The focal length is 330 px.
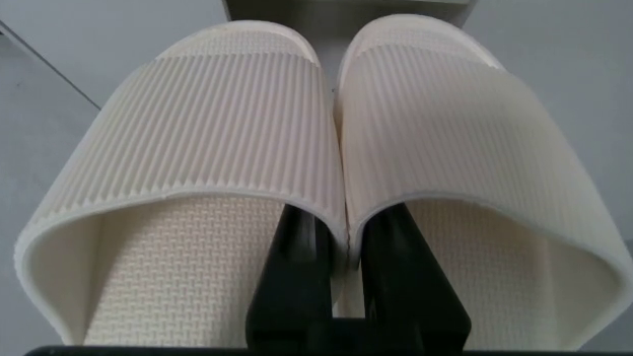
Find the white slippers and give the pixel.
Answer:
[216,137]

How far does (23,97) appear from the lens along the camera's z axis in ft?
2.446

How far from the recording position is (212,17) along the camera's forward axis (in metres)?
0.325

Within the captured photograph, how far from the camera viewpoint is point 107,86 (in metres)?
0.444

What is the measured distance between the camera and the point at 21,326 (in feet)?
1.939

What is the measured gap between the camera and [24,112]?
28.91 inches

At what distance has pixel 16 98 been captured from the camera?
74.4 cm

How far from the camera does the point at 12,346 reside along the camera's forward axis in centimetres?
58.3
